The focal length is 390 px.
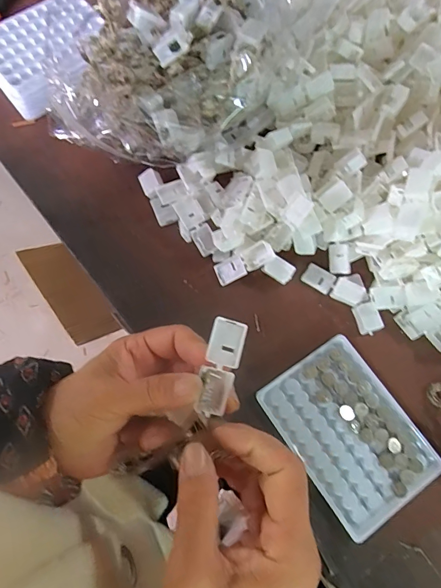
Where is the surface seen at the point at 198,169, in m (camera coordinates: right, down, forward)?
(-0.021, -0.117, 0.368)

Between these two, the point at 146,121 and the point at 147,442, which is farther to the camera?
the point at 146,121

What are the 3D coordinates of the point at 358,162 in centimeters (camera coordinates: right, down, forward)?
(12.2, -11.6, 34.5)

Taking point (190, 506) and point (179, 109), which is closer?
point (190, 506)

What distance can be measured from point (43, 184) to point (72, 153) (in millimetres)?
43

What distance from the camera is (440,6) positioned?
356 mm

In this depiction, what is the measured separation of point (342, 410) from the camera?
1.050 ft

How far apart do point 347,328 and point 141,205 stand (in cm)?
22.5

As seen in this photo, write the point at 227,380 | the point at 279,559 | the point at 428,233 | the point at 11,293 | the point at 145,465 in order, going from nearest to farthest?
1. the point at 279,559
2. the point at 227,380
3. the point at 145,465
4. the point at 428,233
5. the point at 11,293

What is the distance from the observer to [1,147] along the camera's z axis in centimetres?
40.6

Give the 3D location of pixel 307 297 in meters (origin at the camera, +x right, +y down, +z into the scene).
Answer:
(0.079, 0.003, 0.357)

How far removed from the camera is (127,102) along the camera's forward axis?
1.057ft

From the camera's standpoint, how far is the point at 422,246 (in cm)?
33.2

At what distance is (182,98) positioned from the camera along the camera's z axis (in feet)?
1.09

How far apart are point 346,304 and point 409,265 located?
6.3cm

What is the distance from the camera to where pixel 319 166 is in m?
0.38

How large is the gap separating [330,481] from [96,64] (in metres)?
0.37

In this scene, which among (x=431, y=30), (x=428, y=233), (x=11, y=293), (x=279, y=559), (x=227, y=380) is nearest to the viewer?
(x=279, y=559)

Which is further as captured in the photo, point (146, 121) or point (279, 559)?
point (146, 121)

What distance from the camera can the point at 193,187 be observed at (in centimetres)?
37.2

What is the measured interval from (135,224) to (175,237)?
4.1 cm

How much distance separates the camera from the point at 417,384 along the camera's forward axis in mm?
338

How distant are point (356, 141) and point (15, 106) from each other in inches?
13.33
